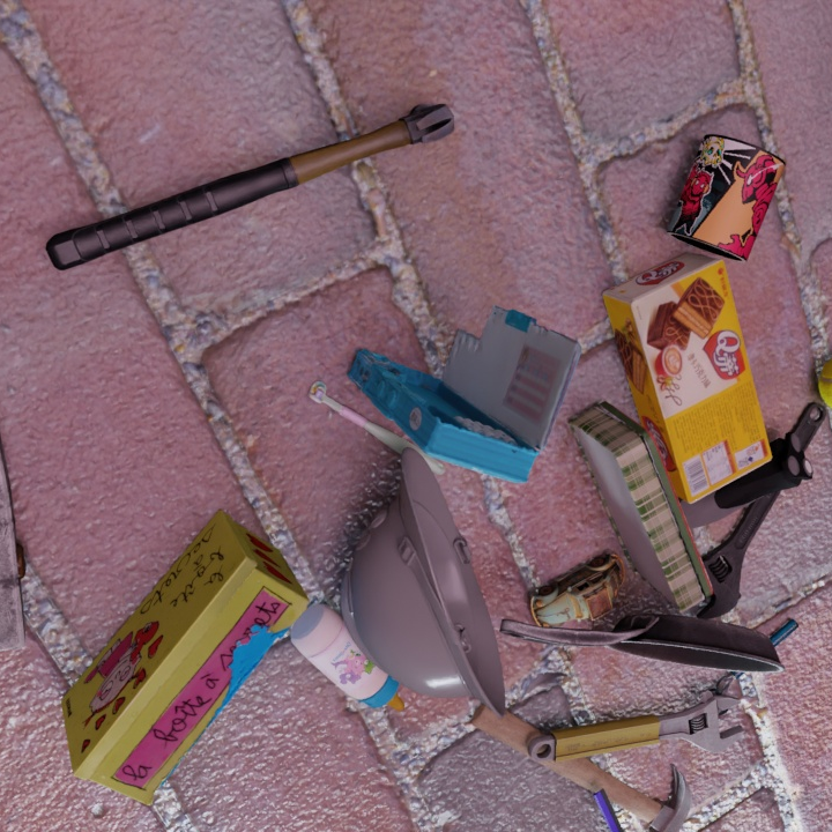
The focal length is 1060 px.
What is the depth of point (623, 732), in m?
1.162
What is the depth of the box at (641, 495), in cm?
105.6
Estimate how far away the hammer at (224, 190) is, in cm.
83.6
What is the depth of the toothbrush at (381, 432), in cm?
97.6
